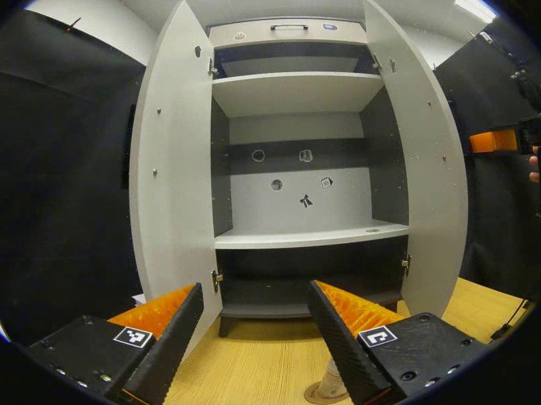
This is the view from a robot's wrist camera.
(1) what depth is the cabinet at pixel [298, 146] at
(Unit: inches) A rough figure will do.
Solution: 27 inches
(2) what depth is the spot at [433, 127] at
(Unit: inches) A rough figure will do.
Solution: 11 inches
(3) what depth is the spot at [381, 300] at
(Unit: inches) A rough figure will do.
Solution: 17 inches
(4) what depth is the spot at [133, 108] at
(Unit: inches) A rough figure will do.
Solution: 33 inches
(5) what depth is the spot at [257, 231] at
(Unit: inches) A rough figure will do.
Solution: 27 inches
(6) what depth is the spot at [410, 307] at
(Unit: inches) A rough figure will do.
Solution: 14 inches
